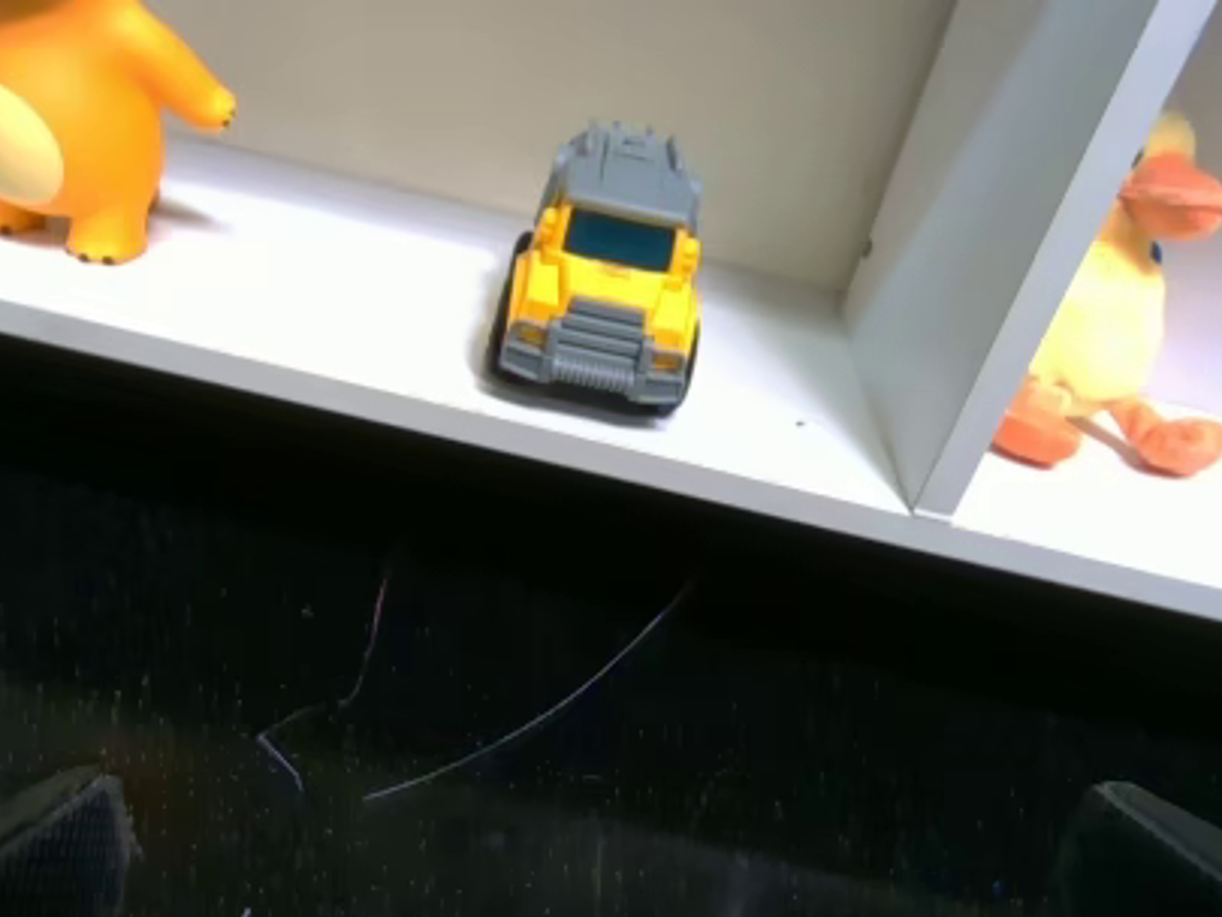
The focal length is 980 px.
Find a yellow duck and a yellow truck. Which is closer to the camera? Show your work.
Yellow duck: at (1096, 351), depth ≈ 34.5 cm
Yellow truck: at (595, 330), depth ≈ 28.5 cm
Depths: 28.5 < 34.5
Answer: yellow truck
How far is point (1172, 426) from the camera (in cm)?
34.6
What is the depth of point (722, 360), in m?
0.371
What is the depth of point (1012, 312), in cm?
26.7
